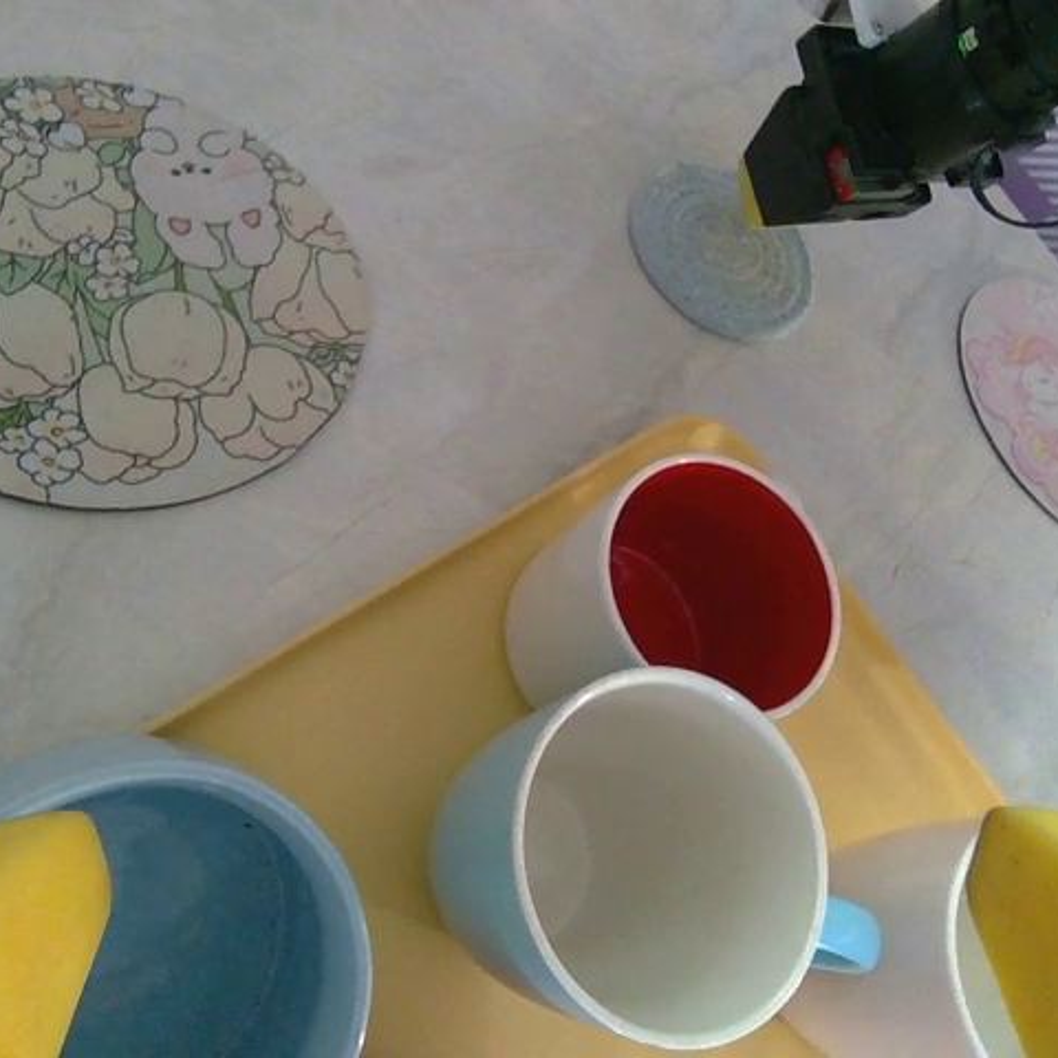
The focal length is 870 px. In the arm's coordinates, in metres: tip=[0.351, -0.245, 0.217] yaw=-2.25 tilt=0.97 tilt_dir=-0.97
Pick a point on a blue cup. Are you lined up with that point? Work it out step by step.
Blue cup: pixel (203, 913)
Where the gripper would land if lowered vertically: (340, 907)
Offset right in the image ~ -0.021 m
Offset up in the image ~ 0.001 m
Image right, in the arm's axes = (cos(yaw), sin(yaw)) = (cos(-2.25), sin(-2.25)) = (-0.628, -0.778)
Image up, in the arm's axes = (-sin(yaw), cos(yaw)) = (0.778, -0.628)
Move = offset right * image right + offset up * image up = -0.021 * (-0.628, -0.778) + 0.001 * (0.778, -0.628) = (0.014, 0.016) m
Goal = tip + move = (0.351, -0.245) + (0.014, 0.016) = (0.365, -0.229) m
Length of the move = sqrt(0.014**2 + 0.016**2) = 0.021 m
Lined up (within 0.02 m)? 0.021 >= 0.02, so no
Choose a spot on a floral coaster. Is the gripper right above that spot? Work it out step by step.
Floral coaster: pixel (82, 287)
Where the gripper would land if lowered vertically: (340, 907)
Offset right in the image ~ -0.093 m
Offset up in the image ~ 0.200 m
Image right, in the arm's axes = (cos(yaw), sin(yaw)) = (cos(-2.25), sin(-2.25)) = (-0.628, -0.778)
Image up, in the arm's axes = (-sin(yaw), cos(yaw)) = (0.778, -0.628)
Move = offset right * image right + offset up * image up = -0.093 * (-0.628, -0.778) + 0.200 * (0.778, -0.628) = (0.214, -0.053) m
Goal = tip + move = (0.351, -0.245) + (0.214, -0.053) = (0.565, -0.298) m
Length of the move = sqrt(0.214**2 + (-0.053)**2) = 0.220 m
Lined up (within 0.02 m)? 0.220 >= 0.02, so no
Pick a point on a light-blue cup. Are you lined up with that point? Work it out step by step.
Light-blue cup: pixel (651, 884)
Where the gripper would land if lowered vertically: (340, 907)
Offset right in the image ~ 0.103 m
Offset up in the image ~ 0.010 m
Image right, in the arm's axes = (cos(yaw), sin(yaw)) = (cos(-2.25), sin(-2.25)) = (-0.628, -0.778)
Image up, in the arm's axes = (-sin(yaw), cos(yaw)) = (0.778, -0.628)
Move = offset right * image right + offset up * image up = 0.103 * (-0.628, -0.778) + 0.010 * (0.778, -0.628) = (-0.057, -0.086) m
Goal = tip + move = (0.351, -0.245) + (-0.057, -0.086) = (0.294, -0.331) m
Length of the move = sqrt((-0.057)**2 + (-0.086)**2) = 0.103 m
Lined up (within 0.02 m)? 0.103 >= 0.02, so no
